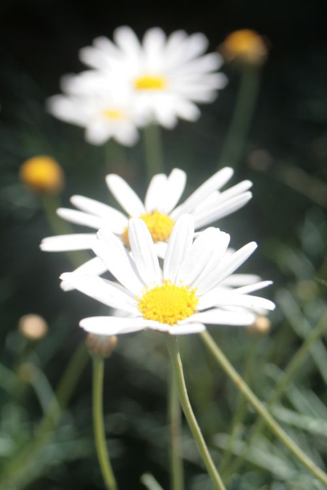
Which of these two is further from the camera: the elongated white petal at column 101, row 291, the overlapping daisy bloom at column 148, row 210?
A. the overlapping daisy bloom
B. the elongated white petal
A
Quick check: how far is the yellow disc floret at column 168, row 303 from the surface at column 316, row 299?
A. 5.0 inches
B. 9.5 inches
A
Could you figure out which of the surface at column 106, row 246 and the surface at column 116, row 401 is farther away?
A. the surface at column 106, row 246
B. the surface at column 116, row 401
B
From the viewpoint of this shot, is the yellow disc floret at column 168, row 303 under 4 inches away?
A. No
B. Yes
A
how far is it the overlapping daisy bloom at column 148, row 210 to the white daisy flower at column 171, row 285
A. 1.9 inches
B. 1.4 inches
B
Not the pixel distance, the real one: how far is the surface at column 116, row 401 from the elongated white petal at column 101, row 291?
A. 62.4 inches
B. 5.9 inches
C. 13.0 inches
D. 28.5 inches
B
